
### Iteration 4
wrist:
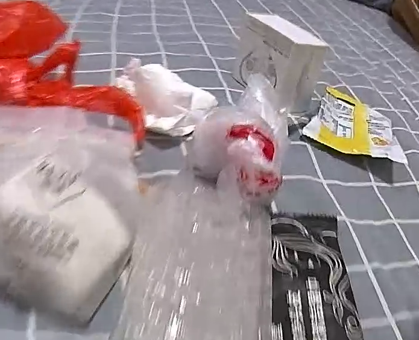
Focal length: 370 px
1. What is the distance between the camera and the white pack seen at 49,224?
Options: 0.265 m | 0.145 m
0.145 m
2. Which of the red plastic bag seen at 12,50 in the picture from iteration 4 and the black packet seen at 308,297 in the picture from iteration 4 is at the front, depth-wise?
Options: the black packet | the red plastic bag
the black packet
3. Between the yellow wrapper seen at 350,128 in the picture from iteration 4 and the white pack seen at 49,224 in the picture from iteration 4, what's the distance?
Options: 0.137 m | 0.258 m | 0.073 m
0.258 m

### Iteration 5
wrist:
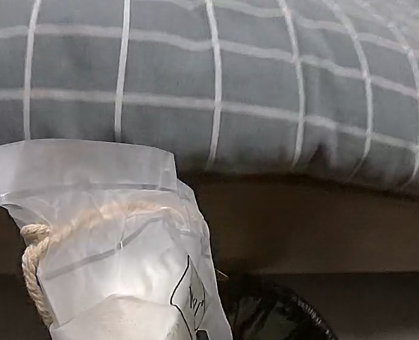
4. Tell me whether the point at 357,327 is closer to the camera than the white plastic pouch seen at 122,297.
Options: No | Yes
No
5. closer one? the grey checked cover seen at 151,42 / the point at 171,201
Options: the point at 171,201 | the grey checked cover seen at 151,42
the point at 171,201
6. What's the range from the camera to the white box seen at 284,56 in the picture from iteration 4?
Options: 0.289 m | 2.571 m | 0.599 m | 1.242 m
0.289 m
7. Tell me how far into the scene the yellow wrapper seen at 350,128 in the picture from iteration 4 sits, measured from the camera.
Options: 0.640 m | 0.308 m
0.308 m
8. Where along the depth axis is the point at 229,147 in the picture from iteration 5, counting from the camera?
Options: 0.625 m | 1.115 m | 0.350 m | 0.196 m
0.196 m
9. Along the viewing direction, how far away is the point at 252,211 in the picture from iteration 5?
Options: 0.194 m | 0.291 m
0.291 m
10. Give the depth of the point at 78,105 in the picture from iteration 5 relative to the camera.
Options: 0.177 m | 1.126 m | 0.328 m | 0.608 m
0.177 m
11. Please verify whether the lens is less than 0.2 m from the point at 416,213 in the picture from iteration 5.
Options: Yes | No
No
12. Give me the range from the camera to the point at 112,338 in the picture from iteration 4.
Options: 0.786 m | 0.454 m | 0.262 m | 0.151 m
0.151 m
